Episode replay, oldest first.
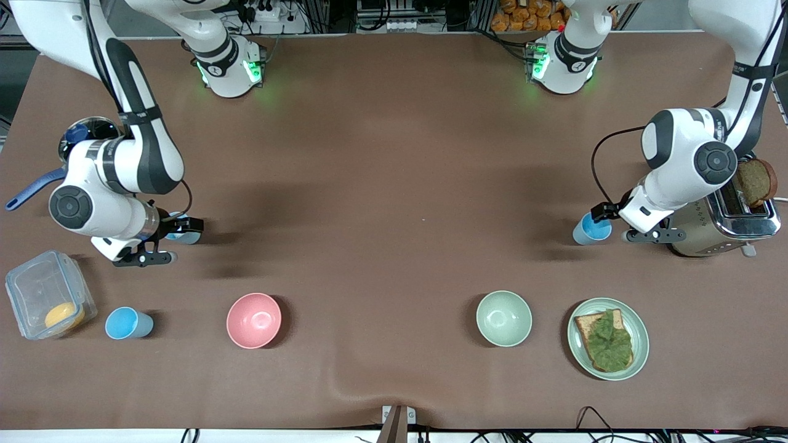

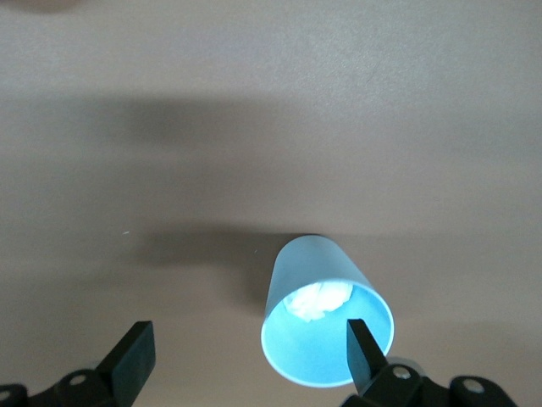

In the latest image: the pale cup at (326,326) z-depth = 23 centimetres
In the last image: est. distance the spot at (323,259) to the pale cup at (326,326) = 6 centimetres
